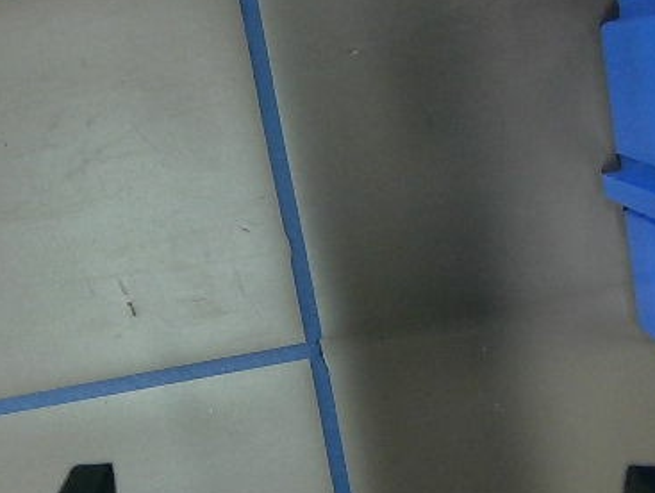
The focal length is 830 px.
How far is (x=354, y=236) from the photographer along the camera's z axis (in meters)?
0.47

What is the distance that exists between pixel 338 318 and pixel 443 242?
0.247ft

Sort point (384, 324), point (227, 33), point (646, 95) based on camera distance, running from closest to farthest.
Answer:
1. point (646, 95)
2. point (227, 33)
3. point (384, 324)

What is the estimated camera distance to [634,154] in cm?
43.7

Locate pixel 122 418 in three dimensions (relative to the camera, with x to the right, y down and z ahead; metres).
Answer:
(-0.124, 0.104, 0.496)

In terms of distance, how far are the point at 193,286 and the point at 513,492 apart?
0.23 metres

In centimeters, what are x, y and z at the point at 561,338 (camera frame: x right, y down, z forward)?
(13.6, 5.3, 49.1)

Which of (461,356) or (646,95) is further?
(461,356)

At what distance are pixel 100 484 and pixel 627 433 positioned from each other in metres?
0.44

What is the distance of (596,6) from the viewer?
0.45 meters

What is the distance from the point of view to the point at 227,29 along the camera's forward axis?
44.5cm

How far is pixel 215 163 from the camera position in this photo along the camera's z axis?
462 mm

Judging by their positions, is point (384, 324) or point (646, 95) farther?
point (384, 324)

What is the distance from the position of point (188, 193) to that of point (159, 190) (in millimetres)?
16

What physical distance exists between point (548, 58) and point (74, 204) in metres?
0.28

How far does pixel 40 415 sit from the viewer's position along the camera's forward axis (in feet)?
1.62

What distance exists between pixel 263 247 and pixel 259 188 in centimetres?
3.4

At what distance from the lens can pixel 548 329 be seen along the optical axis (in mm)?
489

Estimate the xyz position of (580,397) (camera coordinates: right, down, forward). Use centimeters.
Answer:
(14.9, 8.9, 49.9)

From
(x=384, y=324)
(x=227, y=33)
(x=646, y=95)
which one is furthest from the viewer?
(x=384, y=324)

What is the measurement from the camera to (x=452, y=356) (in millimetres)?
492

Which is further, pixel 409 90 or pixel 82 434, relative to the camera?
pixel 82 434

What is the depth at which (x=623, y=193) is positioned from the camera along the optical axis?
17.46 inches
